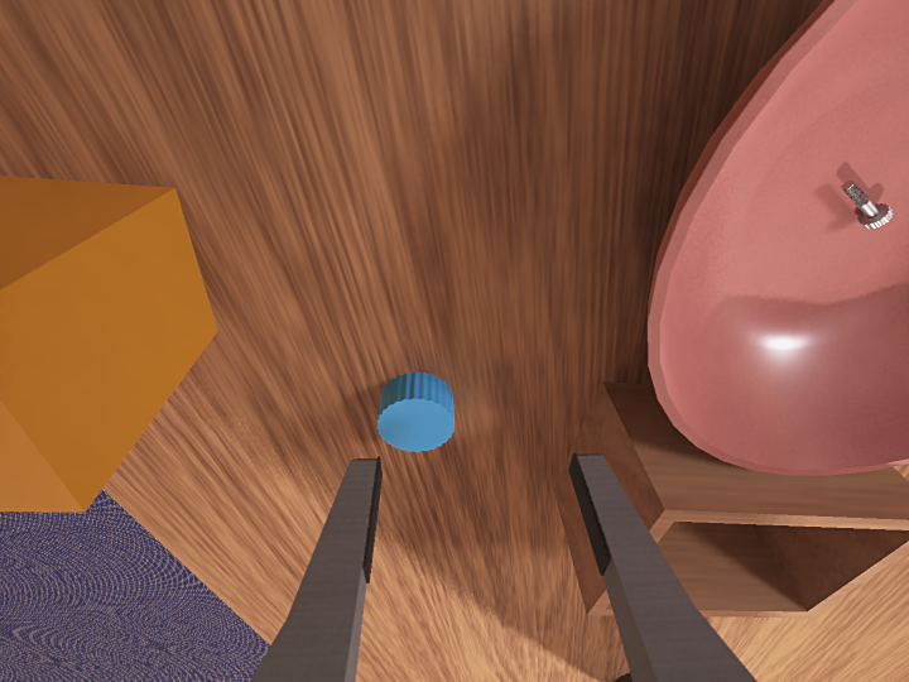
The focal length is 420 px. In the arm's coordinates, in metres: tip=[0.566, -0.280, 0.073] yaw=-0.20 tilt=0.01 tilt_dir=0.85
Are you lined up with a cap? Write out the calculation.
Cap: pixel (415, 412)
Going straight down, the gripper lands at: (464, 344)
Offset right in the image: about -0.018 m
Offset up in the image: about -0.020 m
Image right, in the arm's axes = (cos(yaw), sin(yaw)) = (cos(-0.20), sin(-0.20)) = (0.980, -0.199)
Image up, in the arm's axes = (-sin(yaw), cos(yaw)) = (0.199, 0.980)
Move = offset right * image right + offset up * image up = -0.018 * (0.980, -0.199) + (-0.020) * (0.199, 0.980) = (-0.022, -0.016) m
Goal = tip + move = (0.566, -0.280) + (-0.022, -0.016) = (0.544, -0.296) m
Length of the move = sqrt((-0.022)^2 + (-0.016)^2) = 0.027 m
Lined up (within 0.02 m)? 0.027 >= 0.02, so no
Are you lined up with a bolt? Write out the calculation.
Bolt: pixel (867, 209)
Going straight down, the gripper lands at: (464, 344)
Offset right in the image: about 0.117 m
Offset up in the image: about 0.053 m
Image right, in the arm's axes = (cos(yaw), sin(yaw)) = (cos(-0.20), sin(-0.20)) = (0.980, -0.199)
Image up, in the arm's axes = (-sin(yaw), cos(yaw)) = (0.199, 0.980)
Move = offset right * image right + offset up * image up = 0.117 * (0.980, -0.199) + 0.053 * (0.199, 0.980) = (0.125, 0.029) m
Goal = tip + move = (0.566, -0.280) + (0.125, 0.029) = (0.691, -0.251) m
Length of the move = sqrt(0.125^2 + 0.029^2) = 0.128 m
Lined up (within 0.02 m)? 0.128 >= 0.02, so no
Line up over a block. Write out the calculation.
Block: pixel (89, 331)
Going straight down, the gripper lands at: (464, 344)
Offset right in the image: about -0.085 m
Offset up in the image: about 0.041 m
Image right, in the arm's axes = (cos(yaw), sin(yaw)) = (cos(-0.20), sin(-0.20)) = (0.980, -0.199)
Image up, in the arm's axes = (-sin(yaw), cos(yaw)) = (0.199, 0.980)
Move = offset right * image right + offset up * image up = -0.085 * (0.980, -0.199) + 0.041 * (0.199, 0.980) = (-0.075, 0.057) m
Goal = tip + move = (0.566, -0.280) + (-0.075, 0.057) = (0.491, -0.223) m
Length of the move = sqrt((-0.075)^2 + 0.057^2) = 0.094 m
Lined up before the move (within 0.02 m)? 0.094 >= 0.02, so no
